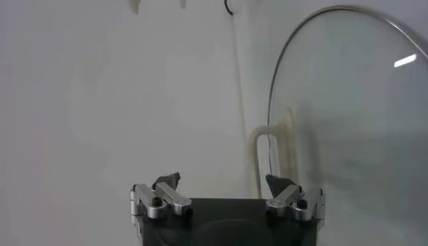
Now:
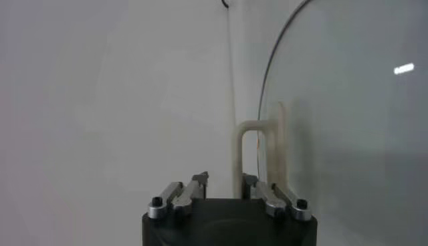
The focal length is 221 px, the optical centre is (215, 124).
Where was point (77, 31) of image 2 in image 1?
[92, 44]
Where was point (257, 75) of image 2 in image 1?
[265, 80]
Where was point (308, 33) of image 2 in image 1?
[310, 46]
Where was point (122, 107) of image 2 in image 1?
[137, 114]
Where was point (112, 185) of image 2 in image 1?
[131, 187]
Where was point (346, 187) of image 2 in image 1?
[349, 179]
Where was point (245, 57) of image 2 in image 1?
[252, 62]
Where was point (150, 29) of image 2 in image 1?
[160, 39]
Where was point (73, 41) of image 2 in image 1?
[89, 54]
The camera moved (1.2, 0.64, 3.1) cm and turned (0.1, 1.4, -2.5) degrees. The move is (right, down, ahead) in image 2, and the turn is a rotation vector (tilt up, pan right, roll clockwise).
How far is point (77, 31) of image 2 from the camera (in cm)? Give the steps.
In image 1: (92, 44)
Lens distortion: small
Corrected for the turn = (92, 44) rotated by (-0.1, -1.4, 2.5) degrees = (89, 38)
Parallax in x = 89 − 77 = 12 px
Pixels from centre = 89 − 215 = -126 px
Depth = (focal length × move right − pixels from centre × move ahead) / parallax = (221 × 1.2 − (-126) × 3.1) / 12 = (265.2 − (-390.6)) / 12 = 655.8 / 12 = 54.6 cm
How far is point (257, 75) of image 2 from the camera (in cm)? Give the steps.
In image 1: (265, 80)
Lens distortion: small
Corrected for the turn = (265, 80) rotated by (-0.1, -1.4, 2.5) degrees = (261, 83)
Parallax in y = 83 − 75 = 8 px, too small to triangulate
Depth ≈ 35.2 cm
